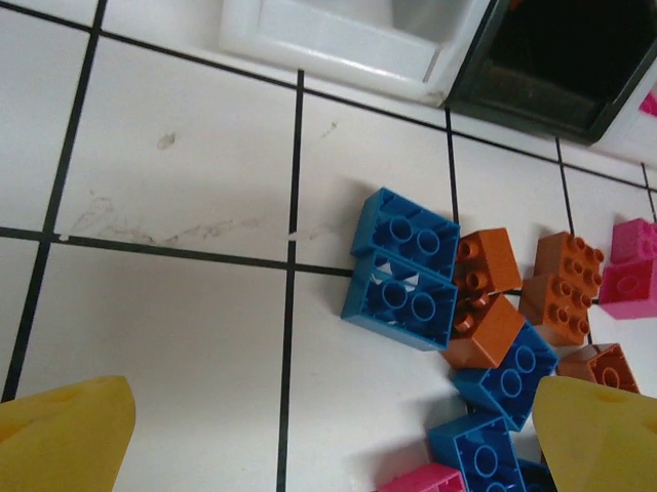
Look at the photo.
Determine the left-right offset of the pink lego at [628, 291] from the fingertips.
19.0 centimetres to the right, more or less.

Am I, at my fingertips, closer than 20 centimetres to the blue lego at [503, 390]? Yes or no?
Yes

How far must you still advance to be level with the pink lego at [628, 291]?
Close to 14.9 centimetres.

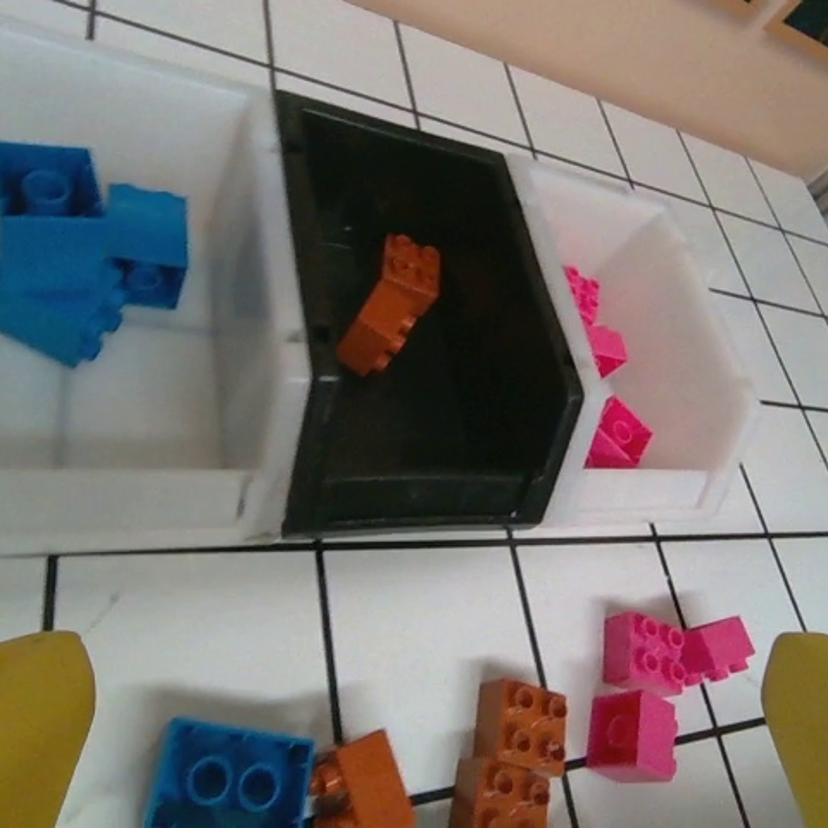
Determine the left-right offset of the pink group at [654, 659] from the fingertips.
10.8 centimetres to the right, more or less.

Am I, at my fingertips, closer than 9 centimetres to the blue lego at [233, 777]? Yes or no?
No

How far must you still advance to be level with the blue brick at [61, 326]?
Close to 17.0 centimetres.

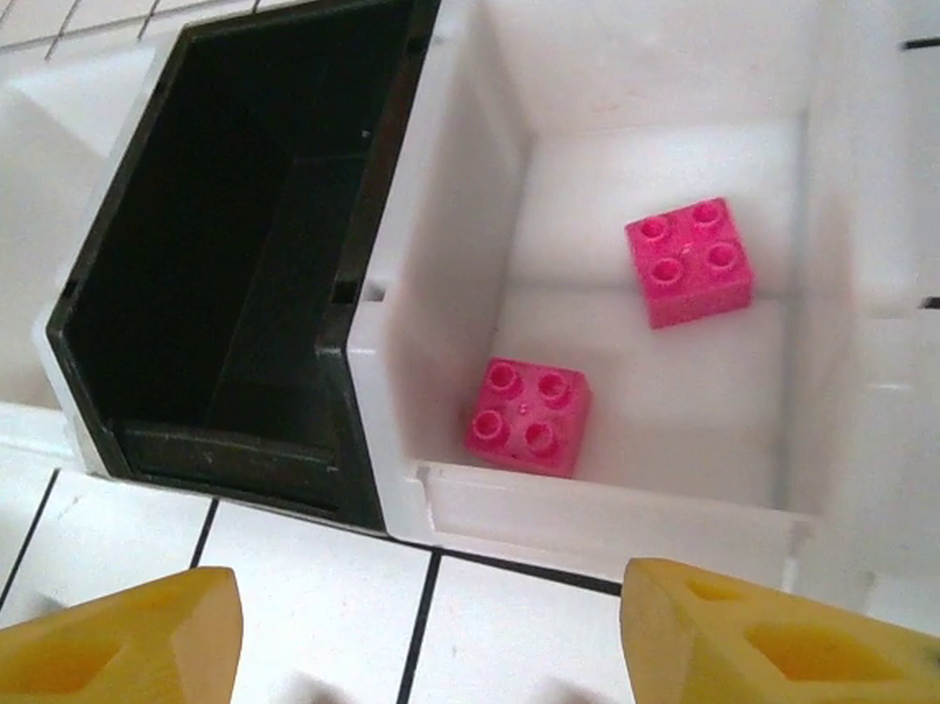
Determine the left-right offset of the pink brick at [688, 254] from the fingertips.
8.3 centimetres to the right, more or less.

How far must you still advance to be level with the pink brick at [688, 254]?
Close to 12.8 centimetres.

